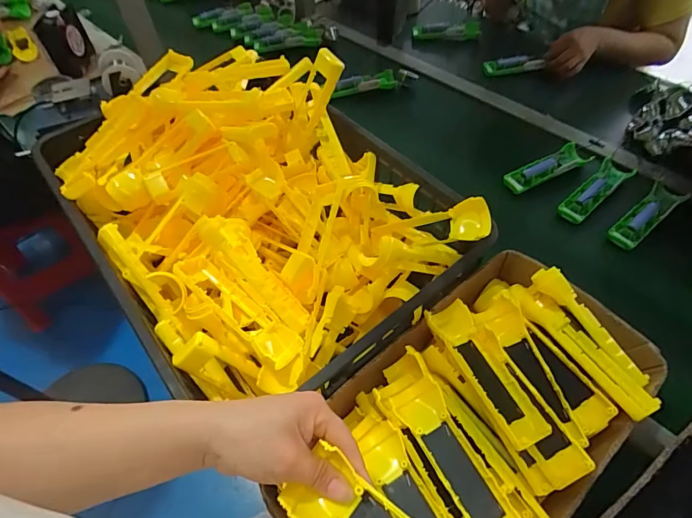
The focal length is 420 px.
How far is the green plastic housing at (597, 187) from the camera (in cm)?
73.4
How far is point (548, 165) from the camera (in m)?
0.743
